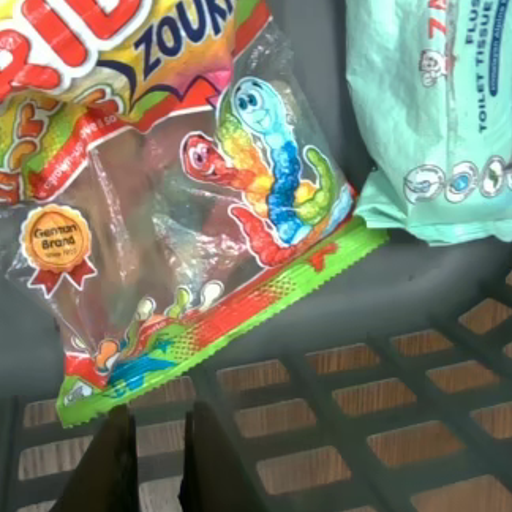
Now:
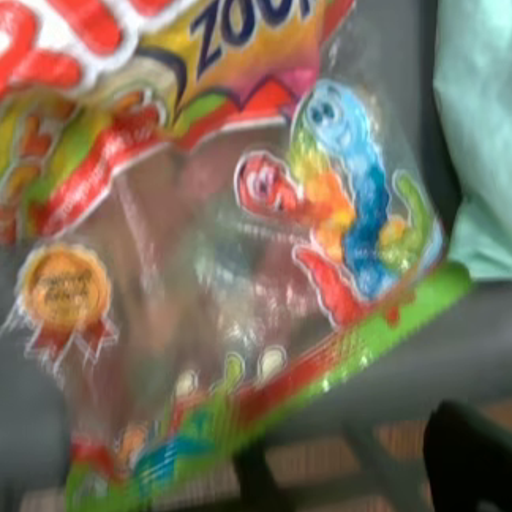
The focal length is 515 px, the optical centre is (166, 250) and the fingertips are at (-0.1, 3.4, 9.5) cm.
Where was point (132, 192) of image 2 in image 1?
[102, 162]
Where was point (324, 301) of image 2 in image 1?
[252, 246]
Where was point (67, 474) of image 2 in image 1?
[61, 385]
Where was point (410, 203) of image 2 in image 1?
[318, 170]
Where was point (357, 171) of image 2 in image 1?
[274, 145]
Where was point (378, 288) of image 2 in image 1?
[295, 236]
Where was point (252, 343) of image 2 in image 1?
[197, 278]
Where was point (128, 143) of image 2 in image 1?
[99, 126]
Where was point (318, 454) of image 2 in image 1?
[260, 373]
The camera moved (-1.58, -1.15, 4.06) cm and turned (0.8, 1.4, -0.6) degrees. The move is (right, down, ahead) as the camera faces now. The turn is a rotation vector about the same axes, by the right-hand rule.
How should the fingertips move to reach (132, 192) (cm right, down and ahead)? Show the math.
Same point in image 1: (102, 162)
Lens distortion: small
Corrected for the turn = (102, 162) rotated by (-0.8, -1.4, 0.6) degrees = (90, 168)
Parallax in x = 90 - 132 = -42 px
Pixels from centre = 90 - 166 = -76 px
Depth = (focal length · move right - pixels from centre · move ahead) / parallax = (515 · (-1.58) - (-76) · 4.06) / (-42) = (-813.7 - (-308.56)) / (-42) = -505.14 / (-42) = 12.0 cm
Right of the camera = (x - centre x) · depth / focal length = (132 - 166) · 12.0 / 515 = -0.8 cm
Down from the camera = (y - centre y) · depth / focal length = (192 - 250) · 12.0 / 515 = -1.4 cm
Offset = (right, down, depth) - fingertips = (-0.8, -1.4, 12.0) - (-0.1, 3.4, 9.5) = (-0.7, -4.8, 2.5) cm
Between the fingers? no
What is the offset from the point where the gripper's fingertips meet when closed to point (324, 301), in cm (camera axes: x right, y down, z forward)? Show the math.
Same point in image 1: (252, 246)
Lens distortion: small
Corrected for the turn = (252, 246) rotated by (-0.8, -1.4, 0.6) degrees = (239, 254)
Parallax in x = 239 - 324 = -85 px
Pixels from centre = 239 - 166 = 73 px
Depth = (focal length · move right - pixels from centre · move ahead) / parallax = (515 · (-1.58) - 73 · 4.06) / (-85) = (-813.7 - 296.38) / (-85) = -1110.08 / (-85) = 13.1 cm
Right of the camera = (x - centre x) · depth / focal length = (324 - 166) · 13.1 / 515 = 4.0 cm
Down from the camera = (y - centre y) · depth / focal length = (301 - 250) · 13.1 / 515 = 1.3 cm
Offset = (right, down, depth) - fingertips = (4.0, 1.3, 13.1) - (-0.1, 3.4, 9.5) = (4.1, -2.1, 3.6) cm
Between the fingers? no
